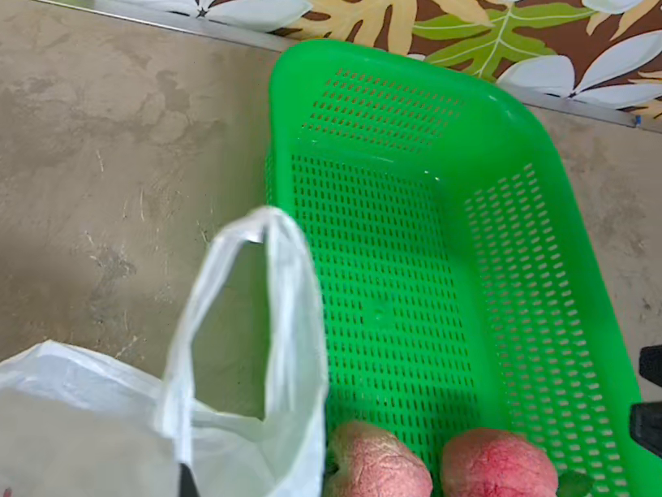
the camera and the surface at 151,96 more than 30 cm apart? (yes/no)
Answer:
yes
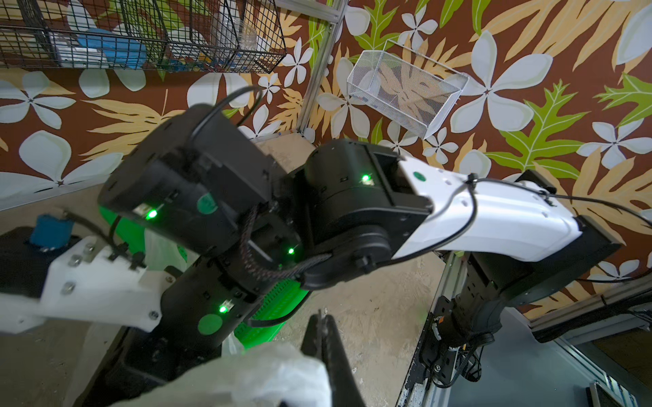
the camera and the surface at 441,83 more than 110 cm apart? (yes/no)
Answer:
no
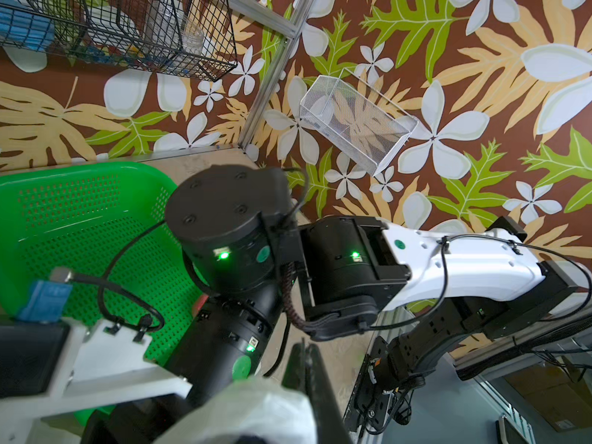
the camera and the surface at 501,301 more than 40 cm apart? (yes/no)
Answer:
no
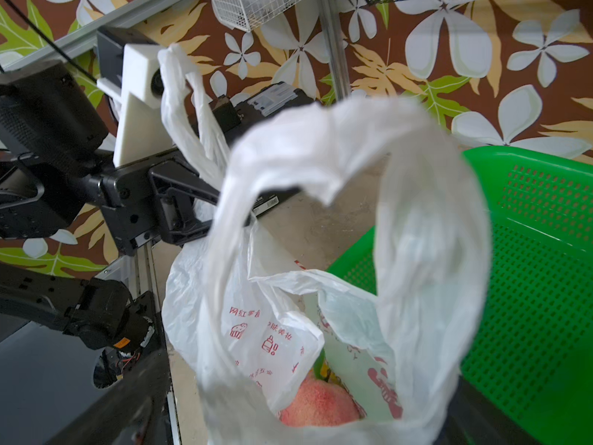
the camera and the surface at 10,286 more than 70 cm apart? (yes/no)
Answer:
no
